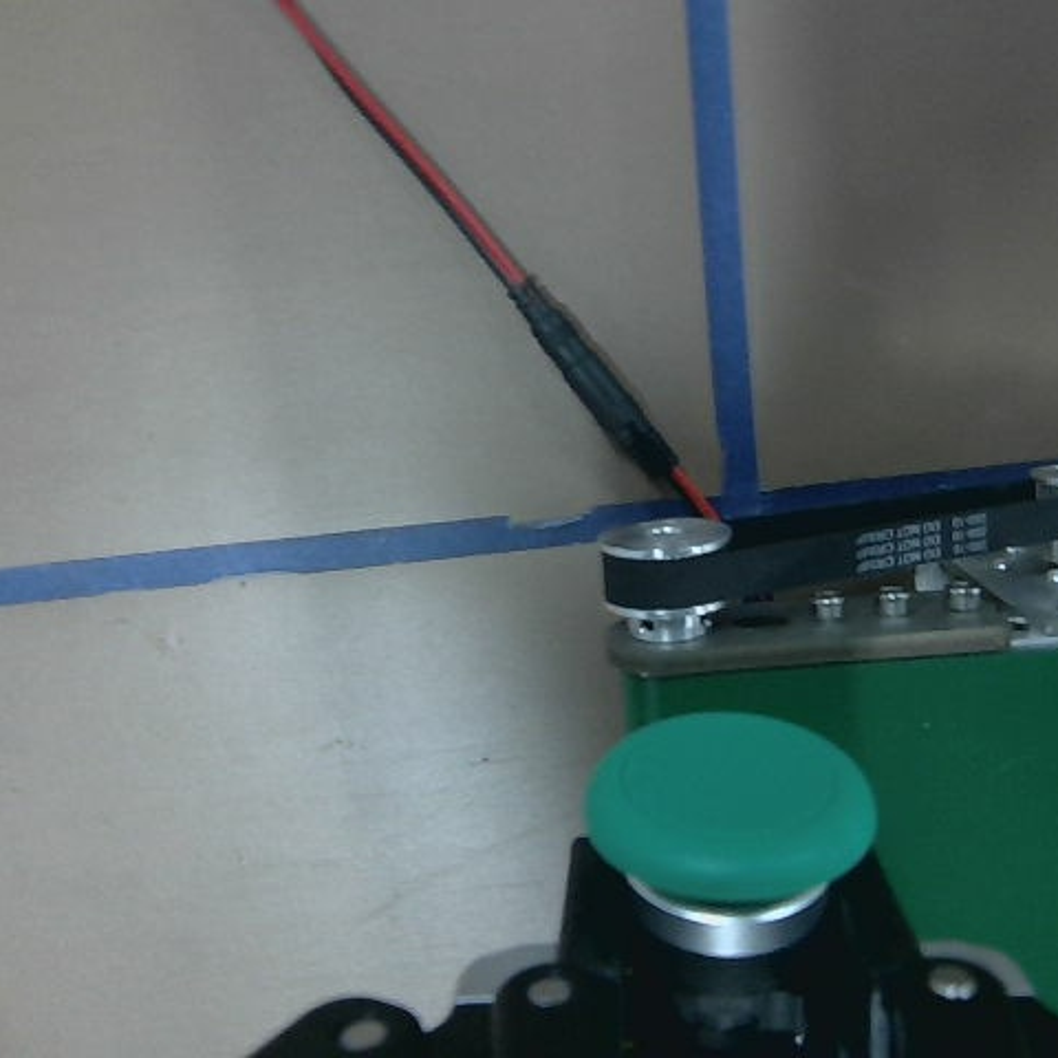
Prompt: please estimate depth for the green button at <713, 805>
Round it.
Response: 14 cm

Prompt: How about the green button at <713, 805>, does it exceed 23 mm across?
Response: Yes

